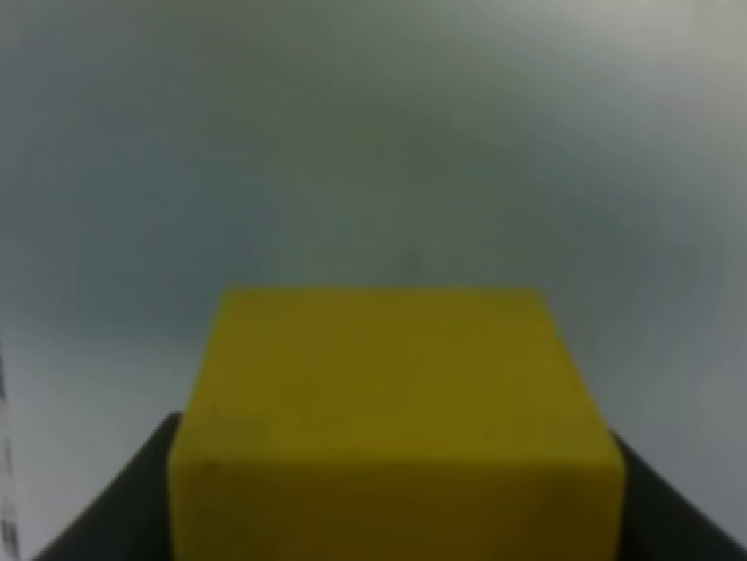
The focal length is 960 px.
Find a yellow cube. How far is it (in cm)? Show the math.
Position in the image: (398, 442)
Endpoints: (175, 442), (612, 442)
Apparent size = 612 − 175 = 437 px
Real size ≈ 4.4 cm
Depth = focal length × real size / apparent size = 960 × 4.4 / 437 = 9.7 cm
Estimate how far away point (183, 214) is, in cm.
16.6
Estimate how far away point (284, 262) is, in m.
0.169
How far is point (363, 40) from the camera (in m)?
0.153
